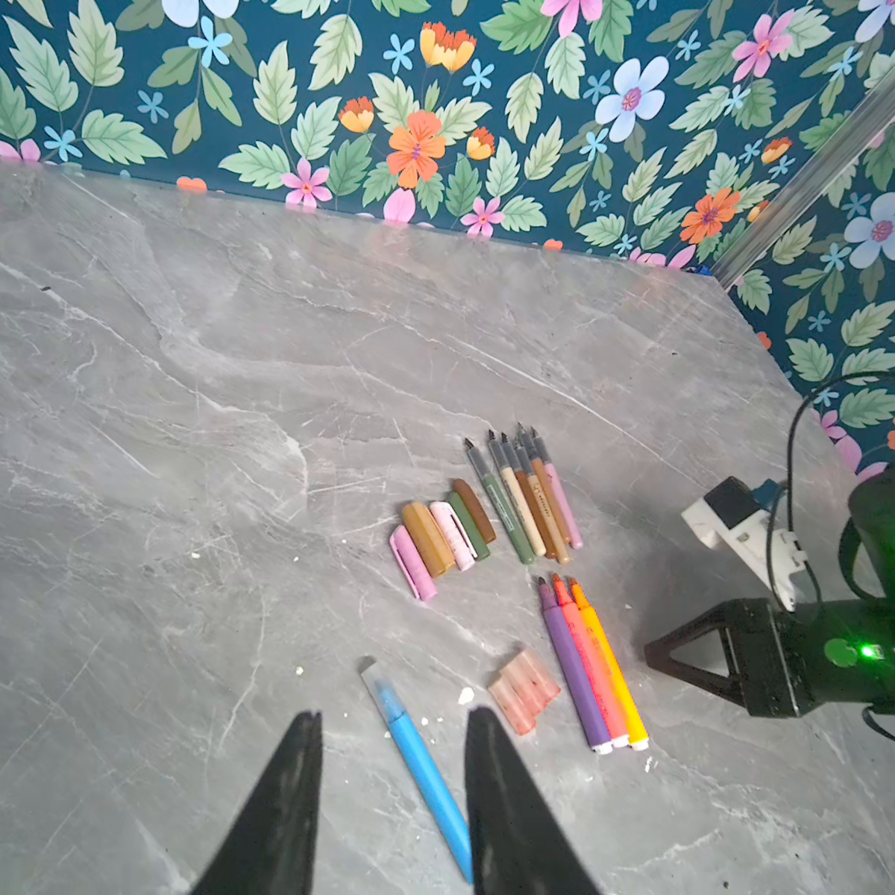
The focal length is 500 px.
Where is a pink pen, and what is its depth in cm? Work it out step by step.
Pixel: (558, 492)
Opposite edges: (538, 434), (578, 548)
Size in pixels = √((578 - 538)² + (548 - 434)²) = 121 px
True size ≈ 11.2 cm
Distance = focal length × true size / size in pixels = 500 × 11.2 / 121 = 46.3 cm
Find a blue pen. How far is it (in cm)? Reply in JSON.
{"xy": [394, 713], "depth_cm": 32.8}
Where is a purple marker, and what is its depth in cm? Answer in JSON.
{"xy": [593, 722], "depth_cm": 36.7}
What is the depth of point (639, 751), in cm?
37.7
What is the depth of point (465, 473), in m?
0.464
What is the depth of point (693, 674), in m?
0.371
